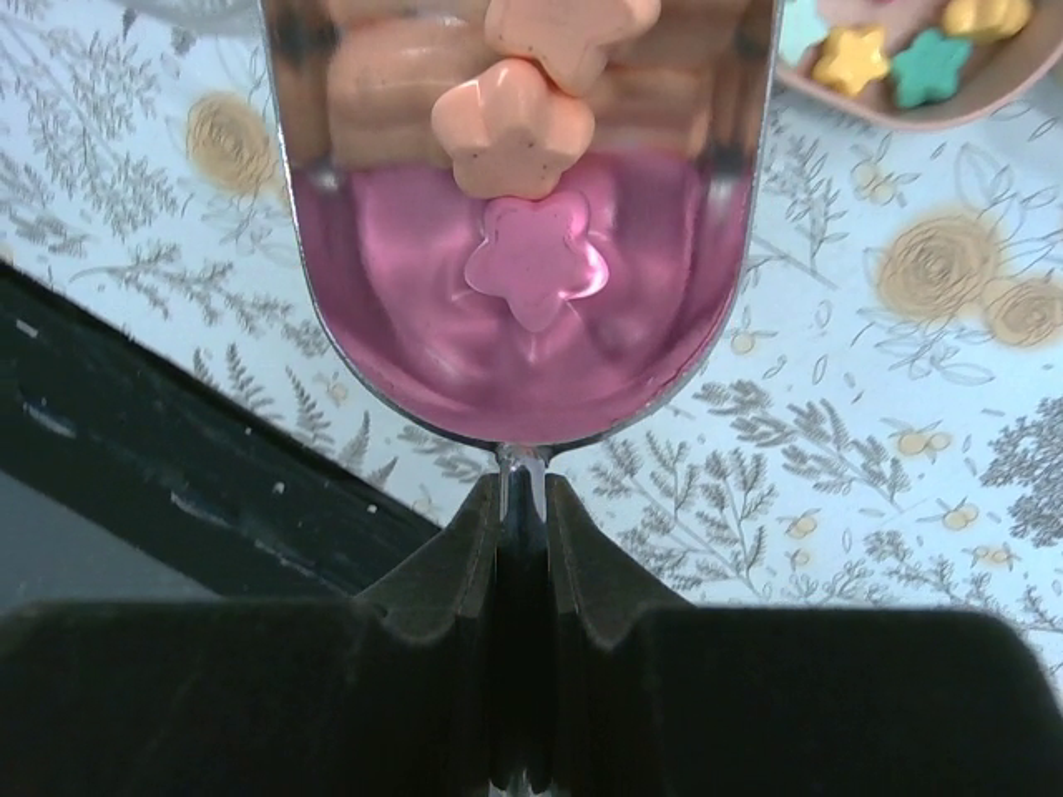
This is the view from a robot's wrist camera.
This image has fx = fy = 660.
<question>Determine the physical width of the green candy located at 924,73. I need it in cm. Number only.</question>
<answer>2.1</answer>
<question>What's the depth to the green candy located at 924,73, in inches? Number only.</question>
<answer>8.2</answer>
